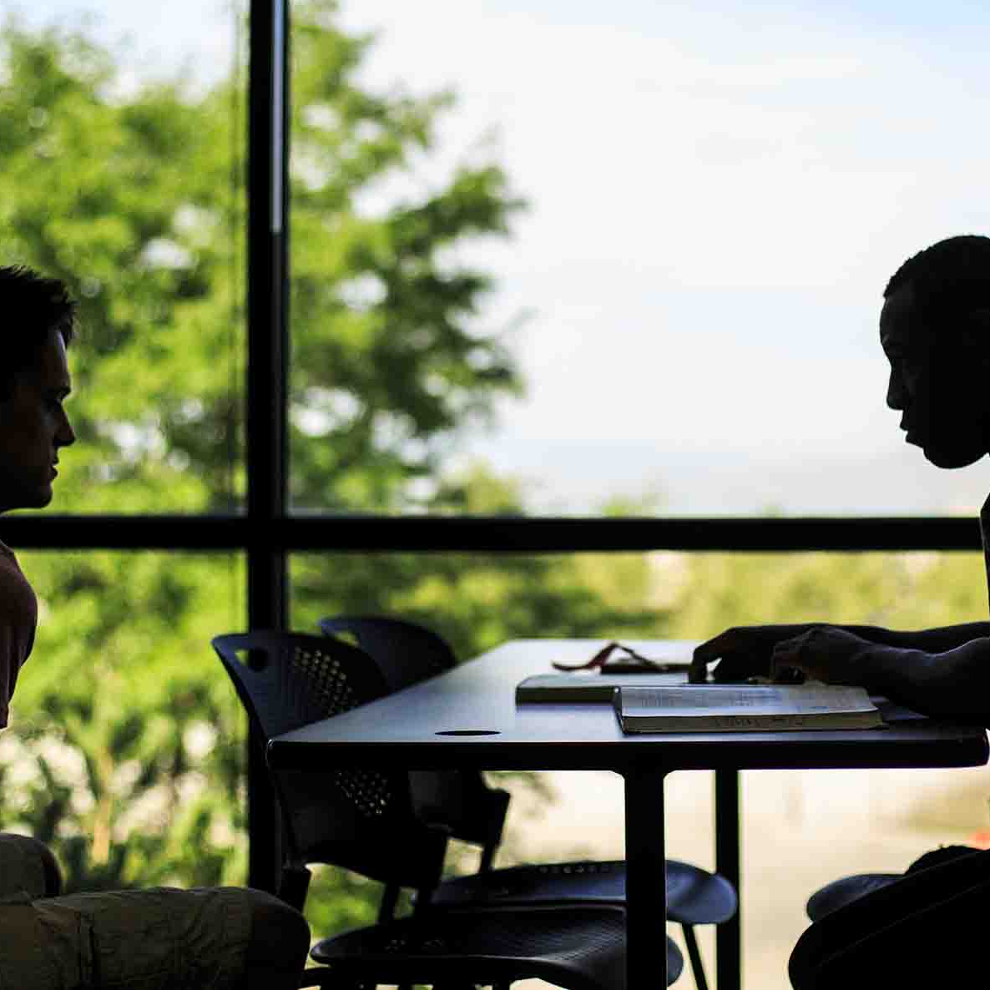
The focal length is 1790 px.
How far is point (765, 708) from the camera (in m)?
2.21
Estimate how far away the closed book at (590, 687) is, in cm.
254.1
